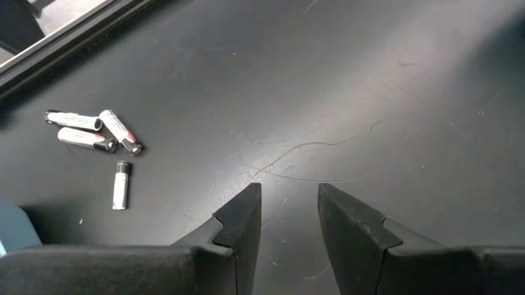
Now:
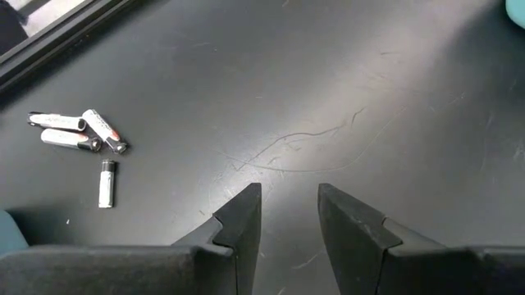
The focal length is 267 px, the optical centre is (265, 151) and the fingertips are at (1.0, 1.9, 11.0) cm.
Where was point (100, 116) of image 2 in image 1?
[117, 117]
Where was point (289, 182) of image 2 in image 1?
[303, 191]
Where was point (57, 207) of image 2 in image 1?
[71, 206]
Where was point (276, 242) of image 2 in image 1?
[289, 252]
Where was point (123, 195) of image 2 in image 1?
[137, 197]
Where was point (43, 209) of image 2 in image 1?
[57, 207]
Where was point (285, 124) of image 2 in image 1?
[301, 133]
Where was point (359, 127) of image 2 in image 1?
[376, 138]
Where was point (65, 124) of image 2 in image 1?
[81, 123]
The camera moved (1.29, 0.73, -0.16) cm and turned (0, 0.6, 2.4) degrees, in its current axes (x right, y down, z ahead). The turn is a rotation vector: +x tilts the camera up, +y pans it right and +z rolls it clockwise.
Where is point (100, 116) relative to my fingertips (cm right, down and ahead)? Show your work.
In image 1: (117, 117)
Lens distortion: small, but the shift is too small to rely on once the turn is undone
Depth by eye ~ 26.8 cm
Right of the camera ~ -16.8 cm
Down from the camera ~ -3.5 cm
From the fingertips = (right, down, depth) - fingertips = (-16.8, -3.5, 26.8) - (1.0, 1.9, 11.0) = (-17.8, -5.4, 15.8) cm
Between the fingers? no
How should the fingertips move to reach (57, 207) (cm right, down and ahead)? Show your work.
In image 1: (71, 206)
Lens distortion: small
Corrected for the turn = (71, 206) rotated by (0, -0.6, -2.4) degrees = (69, 215)
Disparity in x = 69 - 57 = 12 px
Pixels from centre = 69 - 265 = -196 px
Depth = (focal length * move right - pixels from centre * move ahead) / disparity = (267 * 1.29 - (-196) * (-0.16)) / 12 = (344.43 - 31.36) / 12 = 313.07 / 12 = 26.1 cm
Right of the camera ~ -20.6 cm
Down from the camera ~ 5.6 cm
From the fingertips = (right, down, depth) - fingertips = (-20.6, 5.6, 26.1) - (1.0, 1.9, 11.0) = (-21.6, 3.7, 15.1) cm
Between the fingers? no
